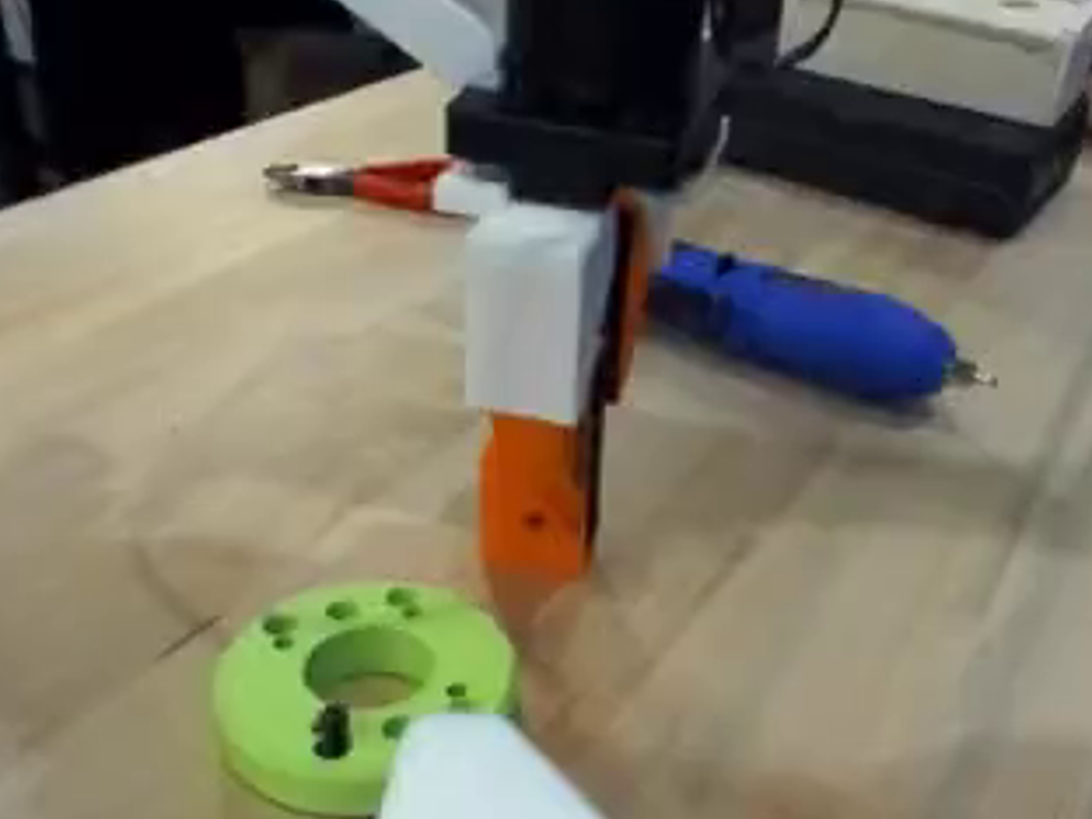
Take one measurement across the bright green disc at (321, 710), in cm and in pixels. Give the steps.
Physical size ≈ 8.6 cm
Edges: (236, 771), (470, 606)
Apparent size = √((470 - 236)² + (771 - 606)²) = 286 px
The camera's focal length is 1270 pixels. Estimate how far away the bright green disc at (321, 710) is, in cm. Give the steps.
Depth = focal length × physical size / apparent size = 1270 × 8.6 / 286 = 38.2 cm
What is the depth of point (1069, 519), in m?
0.538
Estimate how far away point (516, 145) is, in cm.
34.7
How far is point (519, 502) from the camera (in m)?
0.452
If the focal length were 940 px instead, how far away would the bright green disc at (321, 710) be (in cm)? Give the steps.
Depth = focal length × physical size / apparent size = 940 × 8.6 / 286 = 28.3 cm
